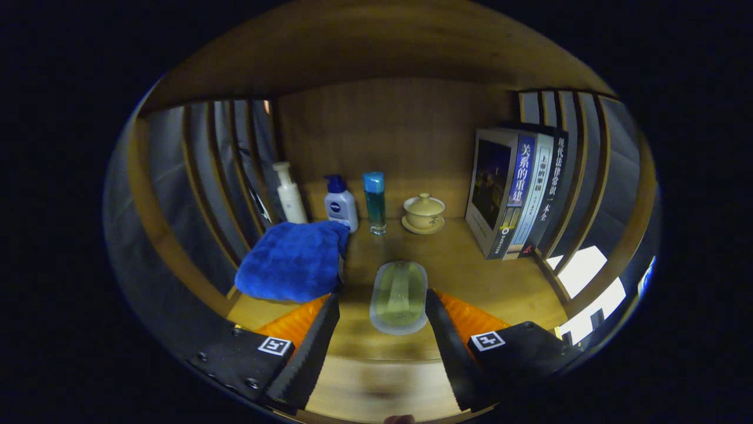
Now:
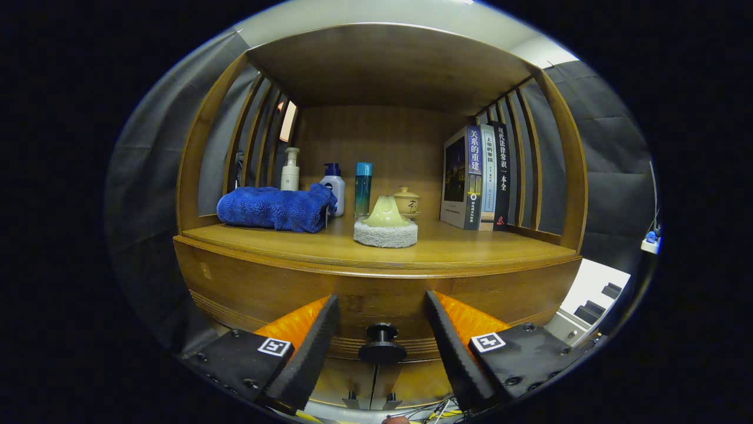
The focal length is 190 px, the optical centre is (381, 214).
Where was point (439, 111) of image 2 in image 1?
[466, 80]
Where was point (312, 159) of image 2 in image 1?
[308, 161]
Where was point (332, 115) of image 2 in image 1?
[316, 101]
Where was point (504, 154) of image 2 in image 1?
[557, 177]
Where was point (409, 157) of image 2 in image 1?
[430, 148]
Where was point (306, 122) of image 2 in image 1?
[287, 116]
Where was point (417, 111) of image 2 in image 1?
[434, 80]
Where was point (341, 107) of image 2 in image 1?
[325, 87]
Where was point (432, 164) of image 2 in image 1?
[460, 155]
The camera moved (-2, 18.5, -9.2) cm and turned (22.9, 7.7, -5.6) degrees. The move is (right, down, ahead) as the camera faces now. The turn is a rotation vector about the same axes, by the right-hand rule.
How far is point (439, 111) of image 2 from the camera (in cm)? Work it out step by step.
Same point in image 1: (466, 80)
Lens distortion: too large to triangulate
Depth by eye ≈ 46.9 cm
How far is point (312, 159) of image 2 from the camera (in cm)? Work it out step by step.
Same point in image 1: (308, 161)
Lens distortion: too large to triangulate
Depth by eye ≈ 50.2 cm
